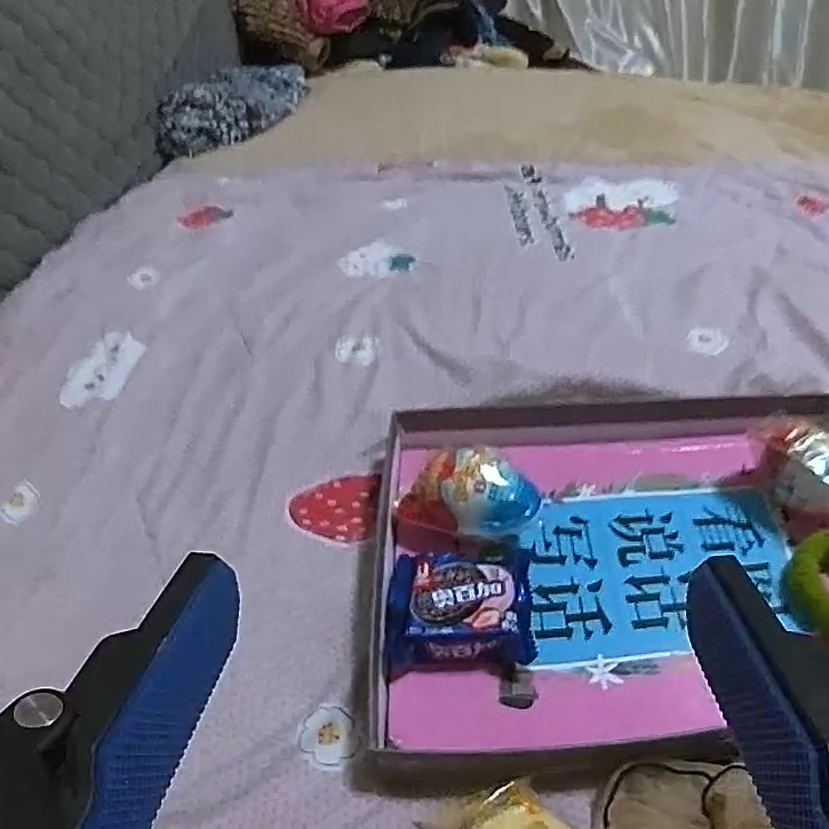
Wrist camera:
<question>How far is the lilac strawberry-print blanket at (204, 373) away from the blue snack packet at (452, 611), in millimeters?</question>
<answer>292 millimeters.</answer>
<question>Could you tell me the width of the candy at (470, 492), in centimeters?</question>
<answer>7 centimeters.</answer>
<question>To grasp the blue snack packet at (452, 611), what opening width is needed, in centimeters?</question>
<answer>7 centimeters.</answer>
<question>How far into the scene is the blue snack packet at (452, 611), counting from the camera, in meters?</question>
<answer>0.32 meters.</answer>
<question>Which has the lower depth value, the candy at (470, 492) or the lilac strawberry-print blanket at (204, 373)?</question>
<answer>The candy.</answer>
